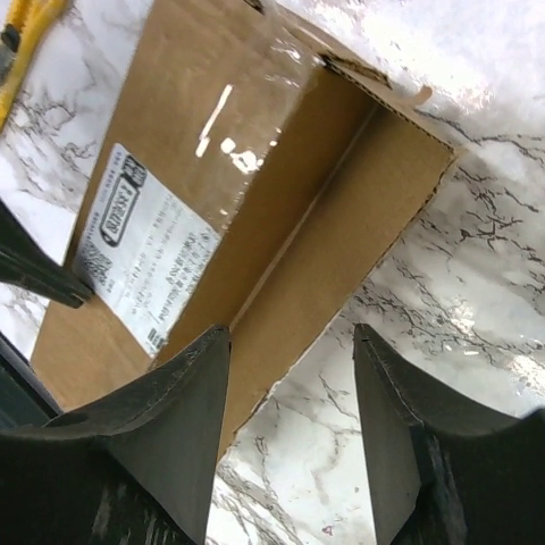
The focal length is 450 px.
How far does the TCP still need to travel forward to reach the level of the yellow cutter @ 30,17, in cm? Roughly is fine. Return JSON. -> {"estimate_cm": 22}
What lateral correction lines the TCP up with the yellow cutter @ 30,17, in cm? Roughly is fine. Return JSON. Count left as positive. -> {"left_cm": 17}
